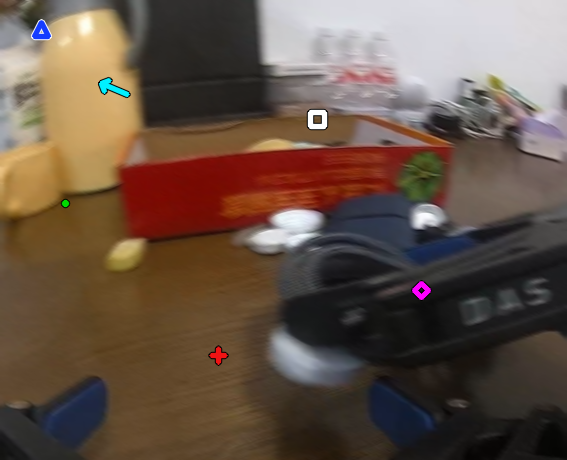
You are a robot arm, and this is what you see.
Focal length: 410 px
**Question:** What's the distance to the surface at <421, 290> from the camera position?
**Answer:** About 0.106 metres from the camera.

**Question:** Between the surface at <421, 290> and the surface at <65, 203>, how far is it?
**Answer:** Close to 0.492 metres.

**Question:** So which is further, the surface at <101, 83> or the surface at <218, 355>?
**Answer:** The more distant is the surface at <101, 83>.

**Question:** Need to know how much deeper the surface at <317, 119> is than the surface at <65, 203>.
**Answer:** 0.105 metres farther.

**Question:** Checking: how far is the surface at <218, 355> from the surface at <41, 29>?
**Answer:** ~0.618 metres

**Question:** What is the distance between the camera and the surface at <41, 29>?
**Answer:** It's roughly 0.529 metres from the lens.

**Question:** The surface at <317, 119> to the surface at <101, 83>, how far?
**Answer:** Close to 0.303 metres.

